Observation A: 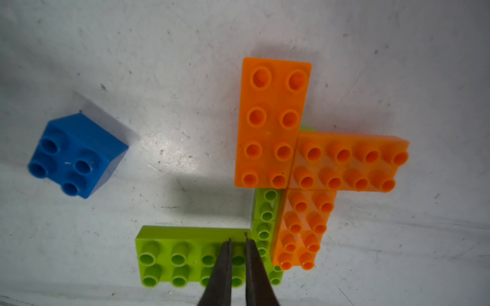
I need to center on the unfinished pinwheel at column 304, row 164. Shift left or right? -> Right
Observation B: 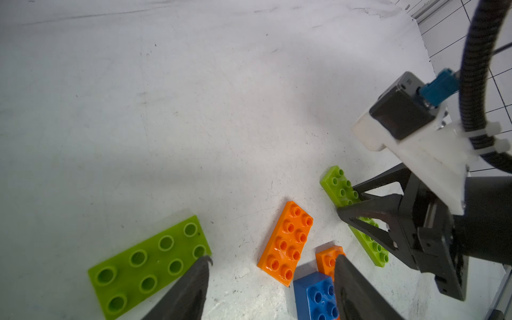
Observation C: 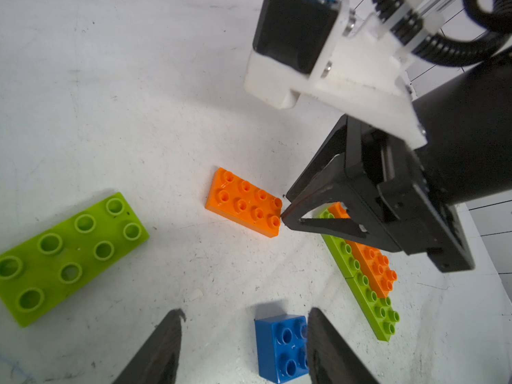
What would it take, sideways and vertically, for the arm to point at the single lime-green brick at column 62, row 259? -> Left 82 millimeters and up 9 millimeters
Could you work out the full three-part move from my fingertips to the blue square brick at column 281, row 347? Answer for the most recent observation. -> Right 31 millimeters, down 62 millimeters and forward 25 millimeters
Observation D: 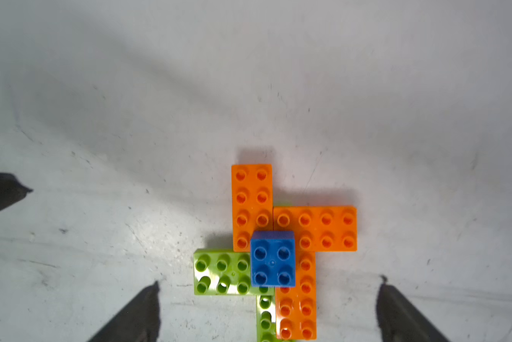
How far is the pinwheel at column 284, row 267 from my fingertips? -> 83 millimeters
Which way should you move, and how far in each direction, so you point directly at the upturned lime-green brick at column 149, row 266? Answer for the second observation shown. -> Left 71 millimeters and down 19 millimeters
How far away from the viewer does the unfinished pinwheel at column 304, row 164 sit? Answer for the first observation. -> 96 millimeters
